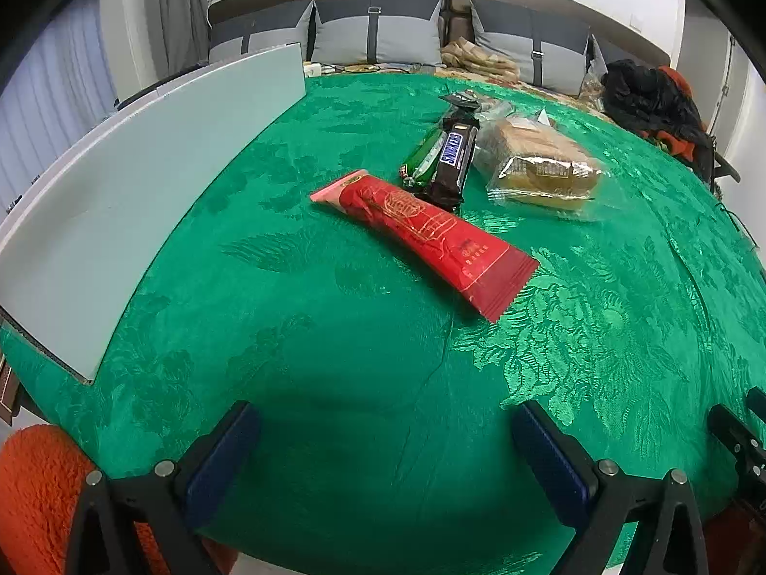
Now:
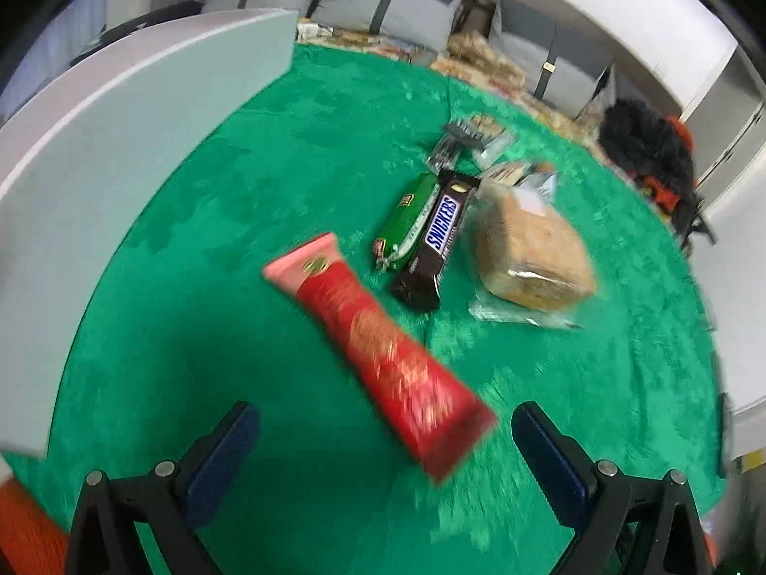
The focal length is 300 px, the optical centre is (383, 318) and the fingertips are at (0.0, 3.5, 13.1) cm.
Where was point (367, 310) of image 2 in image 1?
[396, 191]
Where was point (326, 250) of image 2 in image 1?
[358, 174]
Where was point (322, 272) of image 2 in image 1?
[355, 181]
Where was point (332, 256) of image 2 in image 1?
[363, 174]
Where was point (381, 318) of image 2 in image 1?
[409, 195]
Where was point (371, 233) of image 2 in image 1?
[396, 168]
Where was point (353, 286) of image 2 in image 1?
[383, 183]
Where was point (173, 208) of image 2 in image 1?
[228, 186]
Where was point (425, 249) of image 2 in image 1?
[442, 165]
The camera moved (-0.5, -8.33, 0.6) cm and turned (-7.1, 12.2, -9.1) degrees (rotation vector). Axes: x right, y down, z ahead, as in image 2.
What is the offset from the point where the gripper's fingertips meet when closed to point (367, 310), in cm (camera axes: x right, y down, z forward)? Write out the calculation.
Same point in image 1: (396, 191)
Lens distortion: small
With the camera's turn undone = (396, 191) rotated by (7.1, -12.2, 9.1) degrees = (355, 142)
Shift in y = 142 − 310 = -168 px
Pixels from centre = 142 − 318 = -176 px
Depth = (focal length × move down − pixels from centre × move ahead) / shift = (300 × (-8.33) − (-176) × 0.6) / (-168) = (-2499 − (-105.6)) / (-168) = -2393.4 / (-168) = 14.2 cm
Right of the camera = (x − centre x) × depth / focal length = (367 − 383) × 14.2 / 300 = -0.8 cm
Down from the camera = (y − centre y) × depth / focal length = (310 − 318) × 14.2 / 300 = -0.4 cm
From the fingertips = (right, down, depth) − fingertips = (-0.8, -0.4, 14.2) − (0.0, 3.5, 13.1) = (-0.8, -3.9, 1.1) cm
Between the fingers? no
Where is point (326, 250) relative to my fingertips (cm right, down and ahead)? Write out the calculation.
Same point in image 1: (358, 174)
Lens distortion: too large to triangulate
Estimated depth ≈ 15.4 cm
Right of the camera = (x − centre x) × depth / focal length = (326 − 383) × 15.4 / 300 = -2.9 cm
Down from the camera = (y − centre y) × depth / focal length = (250 − 318) × 15.4 / 300 = -3.5 cm
From the fingertips = (right, down, depth) − fingertips = (-2.9, -3.5, 15.4) − (0.0, 3.5, 13.1) = (-2.9, -7.0, 2.3) cm
Between the fingers? no
